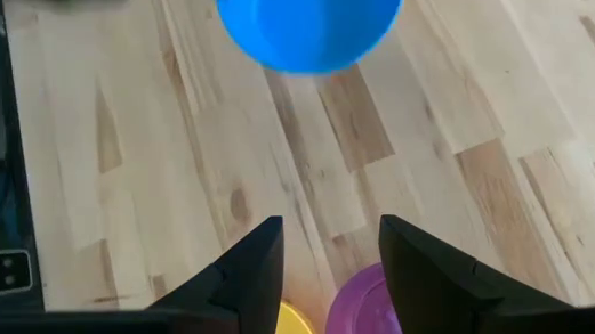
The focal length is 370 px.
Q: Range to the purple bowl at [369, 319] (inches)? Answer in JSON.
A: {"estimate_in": 12.1}
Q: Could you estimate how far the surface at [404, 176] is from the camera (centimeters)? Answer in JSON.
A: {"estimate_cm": 31.8}
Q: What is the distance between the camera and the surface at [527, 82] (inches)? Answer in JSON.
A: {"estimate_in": 11.9}
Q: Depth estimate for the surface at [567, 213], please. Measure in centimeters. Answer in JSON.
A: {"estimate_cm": 27.9}
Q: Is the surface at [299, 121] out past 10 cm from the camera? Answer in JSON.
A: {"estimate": true}
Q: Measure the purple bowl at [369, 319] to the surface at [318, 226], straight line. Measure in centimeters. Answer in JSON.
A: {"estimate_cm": 8.9}
